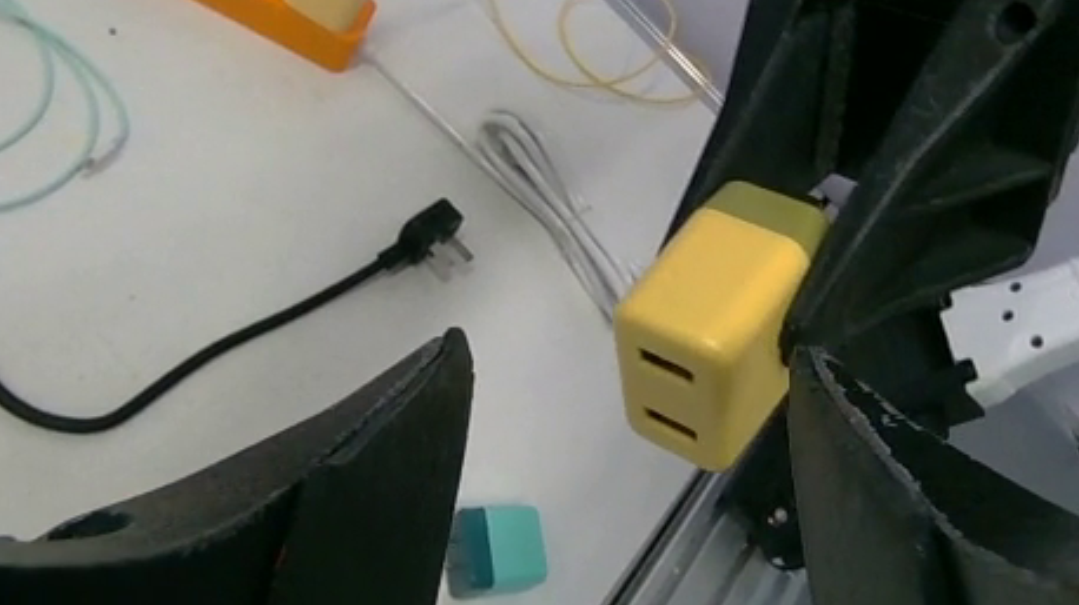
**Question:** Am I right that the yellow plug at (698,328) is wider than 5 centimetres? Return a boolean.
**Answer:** false

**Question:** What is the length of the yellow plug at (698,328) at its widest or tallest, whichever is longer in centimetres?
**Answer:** 5.6

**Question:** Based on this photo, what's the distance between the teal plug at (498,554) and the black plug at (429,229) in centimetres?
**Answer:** 18.6

